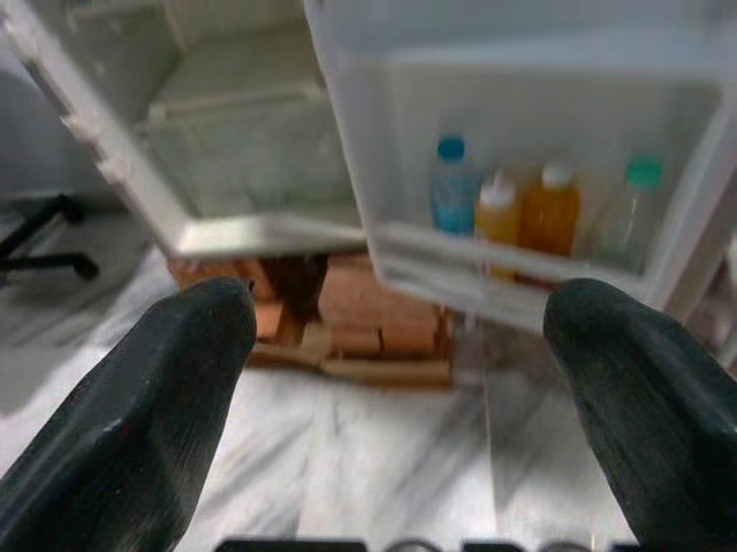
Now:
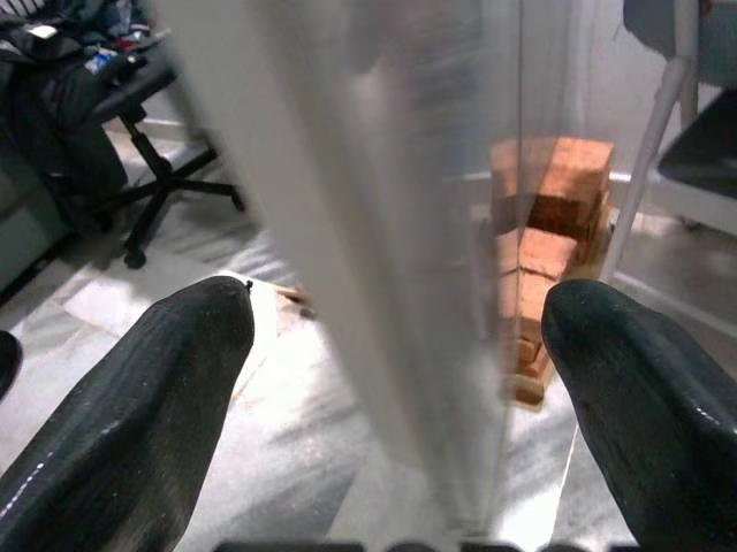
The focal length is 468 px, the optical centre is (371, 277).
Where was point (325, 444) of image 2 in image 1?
[257, 497]
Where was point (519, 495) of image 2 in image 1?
[457, 474]
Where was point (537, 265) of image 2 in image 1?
hidden
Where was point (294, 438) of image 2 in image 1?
[221, 503]
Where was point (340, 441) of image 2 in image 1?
[272, 487]
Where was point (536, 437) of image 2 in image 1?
[455, 417]
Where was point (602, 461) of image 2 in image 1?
on the gripper
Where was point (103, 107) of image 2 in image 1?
out of view
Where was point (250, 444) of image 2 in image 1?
hidden
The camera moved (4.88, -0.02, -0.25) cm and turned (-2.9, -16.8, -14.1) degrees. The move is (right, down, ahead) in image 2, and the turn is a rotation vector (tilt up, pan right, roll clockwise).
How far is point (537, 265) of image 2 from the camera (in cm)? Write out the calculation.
Match in image 1: hidden, so can't triangulate
Depth by eye ≈ 78.3 cm
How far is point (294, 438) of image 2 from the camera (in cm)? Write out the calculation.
Match in image 1: (221, 503)
Lens distortion: small
With the camera's turn undone = (221, 503) rotated by (2.9, 16.8, 14.1) degrees = (320, 438)
Parallax in x = 320 - 294 = 26 px
Pixels from centre = 320 - 371 = -51 px
Depth = (focal length · move right - pixels from centre · move ahead) / parallax = (468 · 4.88 - (-51) · (-0.25)) / 26 = (2283.84 - 12.75) / 26 = 2271.09 / 26 = 87.3 cm
